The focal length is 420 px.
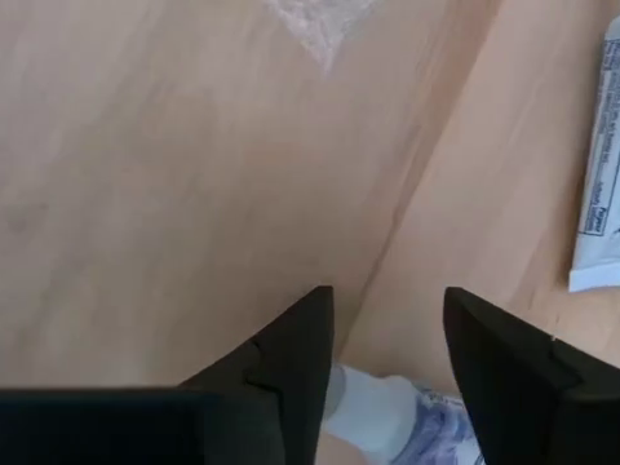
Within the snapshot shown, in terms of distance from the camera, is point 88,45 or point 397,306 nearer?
point 88,45

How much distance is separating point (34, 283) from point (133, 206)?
0.025 m

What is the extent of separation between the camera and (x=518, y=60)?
10.7cm

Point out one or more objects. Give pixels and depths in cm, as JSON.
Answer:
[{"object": "small white tube", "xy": [381, 413], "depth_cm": 9.8}]

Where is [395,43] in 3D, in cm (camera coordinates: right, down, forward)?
(2.1, -4.6, 9.9)

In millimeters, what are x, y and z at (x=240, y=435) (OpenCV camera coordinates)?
(-7, 22, 46)

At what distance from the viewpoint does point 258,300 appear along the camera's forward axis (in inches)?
4.02

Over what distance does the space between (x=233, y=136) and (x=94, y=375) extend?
61 mm

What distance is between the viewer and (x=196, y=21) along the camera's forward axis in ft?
0.293

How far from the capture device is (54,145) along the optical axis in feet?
0.288

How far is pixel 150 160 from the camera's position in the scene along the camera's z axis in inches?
3.62

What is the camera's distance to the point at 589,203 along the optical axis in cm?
11.4

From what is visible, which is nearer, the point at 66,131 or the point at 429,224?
the point at 66,131

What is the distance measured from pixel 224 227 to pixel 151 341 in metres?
0.030

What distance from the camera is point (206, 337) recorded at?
101mm

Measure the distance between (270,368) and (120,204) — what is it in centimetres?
5.0

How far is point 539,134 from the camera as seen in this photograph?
113mm
